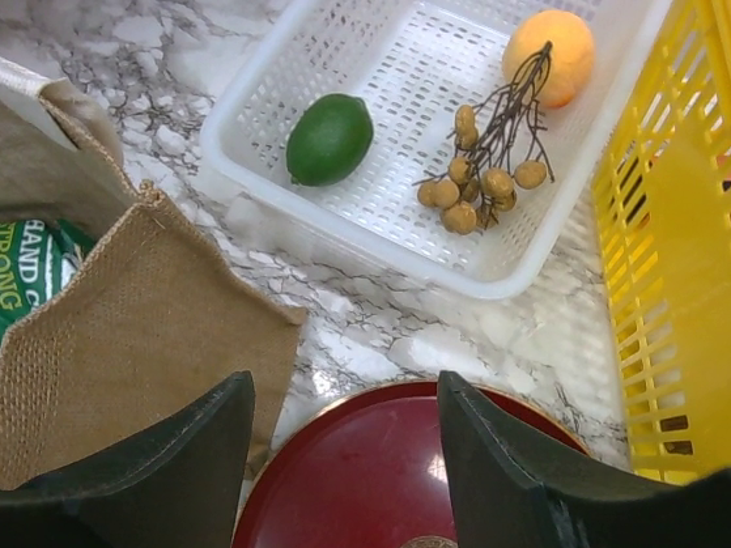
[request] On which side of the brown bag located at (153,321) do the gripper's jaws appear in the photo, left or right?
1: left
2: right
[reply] 2
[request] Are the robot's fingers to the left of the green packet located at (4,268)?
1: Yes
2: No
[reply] 2
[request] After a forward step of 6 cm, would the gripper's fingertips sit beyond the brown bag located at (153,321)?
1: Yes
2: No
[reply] 2
